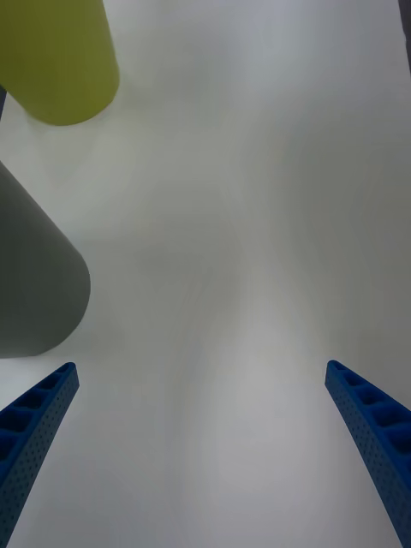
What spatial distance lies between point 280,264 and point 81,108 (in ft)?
1.16

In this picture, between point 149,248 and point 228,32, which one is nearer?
point 149,248

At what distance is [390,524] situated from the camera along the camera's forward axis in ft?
1.11

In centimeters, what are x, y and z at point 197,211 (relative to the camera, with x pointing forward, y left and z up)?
(44.5, 0.9, 8.4)

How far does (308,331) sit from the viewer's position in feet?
1.29

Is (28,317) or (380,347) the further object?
(380,347)

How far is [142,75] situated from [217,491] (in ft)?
1.87

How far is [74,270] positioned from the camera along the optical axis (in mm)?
368

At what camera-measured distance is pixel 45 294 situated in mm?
313

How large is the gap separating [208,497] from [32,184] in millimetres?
454

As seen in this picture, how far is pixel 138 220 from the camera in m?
0.45

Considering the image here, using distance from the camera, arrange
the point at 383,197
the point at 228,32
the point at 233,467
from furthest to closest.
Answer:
the point at 228,32
the point at 383,197
the point at 233,467

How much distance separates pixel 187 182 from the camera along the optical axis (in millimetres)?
458

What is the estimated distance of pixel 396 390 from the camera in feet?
1.22

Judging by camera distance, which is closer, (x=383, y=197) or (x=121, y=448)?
(x=121, y=448)

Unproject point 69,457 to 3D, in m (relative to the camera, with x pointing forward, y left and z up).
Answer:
(0.371, 0.149, -0.202)

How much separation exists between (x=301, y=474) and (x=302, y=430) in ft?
0.14

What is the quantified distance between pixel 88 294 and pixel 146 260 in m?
0.08

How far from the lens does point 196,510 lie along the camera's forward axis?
348 millimetres

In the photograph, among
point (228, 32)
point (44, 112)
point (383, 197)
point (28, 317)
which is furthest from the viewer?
point (228, 32)

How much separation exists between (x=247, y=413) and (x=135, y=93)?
1.555 ft

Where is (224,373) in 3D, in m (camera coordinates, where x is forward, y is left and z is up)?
(0.385, -0.024, -0.112)

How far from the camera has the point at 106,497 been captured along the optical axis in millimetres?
357
